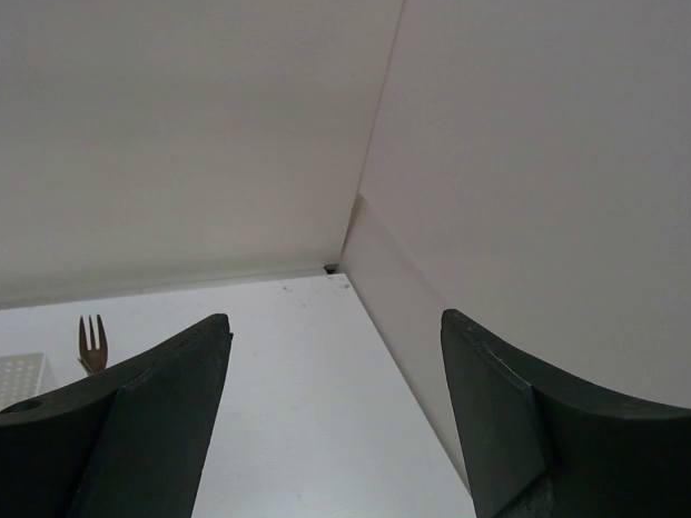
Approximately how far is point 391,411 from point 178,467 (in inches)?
19.09

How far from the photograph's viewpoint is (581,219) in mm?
356

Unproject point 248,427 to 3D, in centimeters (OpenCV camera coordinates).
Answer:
(-11.1, 19.3, 50.0)

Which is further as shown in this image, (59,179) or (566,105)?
(59,179)

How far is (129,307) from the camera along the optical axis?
60.1cm

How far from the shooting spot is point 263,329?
61.8cm

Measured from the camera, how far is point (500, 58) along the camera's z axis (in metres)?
0.412

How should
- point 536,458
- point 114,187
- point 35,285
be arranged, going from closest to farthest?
point 536,458 → point 114,187 → point 35,285

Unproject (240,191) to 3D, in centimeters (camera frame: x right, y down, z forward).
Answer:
(-14.6, -9.4, 61.7)

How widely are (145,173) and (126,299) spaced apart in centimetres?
18.2

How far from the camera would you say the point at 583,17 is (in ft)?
1.103

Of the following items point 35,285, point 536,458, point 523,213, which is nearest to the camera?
point 536,458

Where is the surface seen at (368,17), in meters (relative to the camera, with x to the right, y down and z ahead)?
(0.028, -0.289, 0.524)

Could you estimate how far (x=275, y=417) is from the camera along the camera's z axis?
51.7 centimetres

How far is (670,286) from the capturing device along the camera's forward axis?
0.984 feet

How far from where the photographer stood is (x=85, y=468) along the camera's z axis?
0.224 ft

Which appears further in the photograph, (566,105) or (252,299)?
(252,299)

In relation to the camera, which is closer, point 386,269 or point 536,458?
point 536,458

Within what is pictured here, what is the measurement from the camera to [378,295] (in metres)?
0.672

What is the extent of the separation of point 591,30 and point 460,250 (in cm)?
24.0

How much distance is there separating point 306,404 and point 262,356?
9.1 cm

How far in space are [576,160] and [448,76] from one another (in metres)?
0.187

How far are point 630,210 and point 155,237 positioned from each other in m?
0.559
